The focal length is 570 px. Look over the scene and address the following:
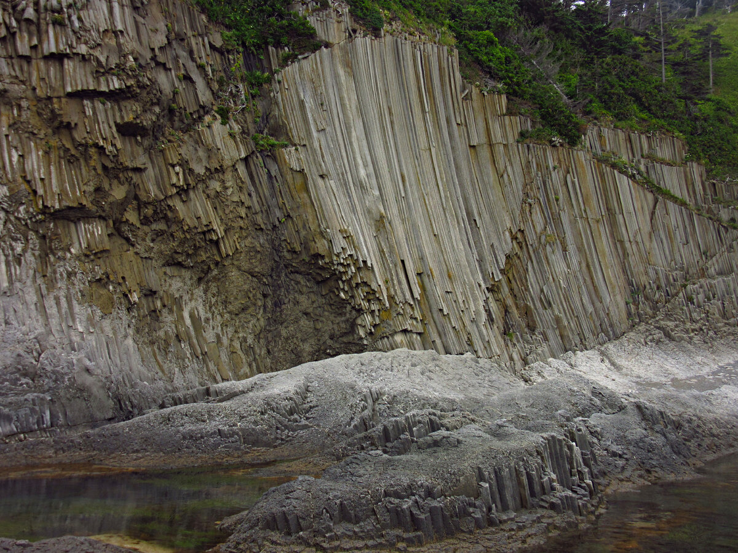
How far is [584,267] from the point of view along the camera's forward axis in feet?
69.4

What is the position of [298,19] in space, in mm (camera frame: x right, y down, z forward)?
(-2213, -8090, 18031)

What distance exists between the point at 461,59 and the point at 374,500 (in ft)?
59.3

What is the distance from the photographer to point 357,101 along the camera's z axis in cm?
1822

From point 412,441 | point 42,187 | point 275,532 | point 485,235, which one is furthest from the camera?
point 485,235

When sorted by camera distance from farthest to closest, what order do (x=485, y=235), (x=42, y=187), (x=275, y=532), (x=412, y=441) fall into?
(x=485, y=235) > (x=42, y=187) > (x=412, y=441) > (x=275, y=532)

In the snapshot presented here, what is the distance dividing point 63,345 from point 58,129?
17.9ft

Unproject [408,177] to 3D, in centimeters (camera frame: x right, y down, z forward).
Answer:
(128, -323, 1877)

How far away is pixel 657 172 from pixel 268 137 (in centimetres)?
1683

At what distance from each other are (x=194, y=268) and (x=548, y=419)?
409 inches

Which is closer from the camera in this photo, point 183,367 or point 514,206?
point 183,367

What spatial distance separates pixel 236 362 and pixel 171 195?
16.6ft

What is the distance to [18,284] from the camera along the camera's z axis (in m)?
13.5

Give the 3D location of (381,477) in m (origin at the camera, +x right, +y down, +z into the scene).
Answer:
(0.20, 3.25, 9.26)

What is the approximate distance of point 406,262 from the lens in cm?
1783

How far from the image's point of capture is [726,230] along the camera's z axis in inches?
949

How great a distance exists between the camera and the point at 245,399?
13.2 meters

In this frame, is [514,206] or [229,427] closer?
[229,427]

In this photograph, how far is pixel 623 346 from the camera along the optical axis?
20.3 m

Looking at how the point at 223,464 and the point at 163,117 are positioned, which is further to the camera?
the point at 163,117

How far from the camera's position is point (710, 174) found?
26.0m

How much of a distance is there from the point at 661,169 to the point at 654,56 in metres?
14.5

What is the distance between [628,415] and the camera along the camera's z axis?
1329 centimetres
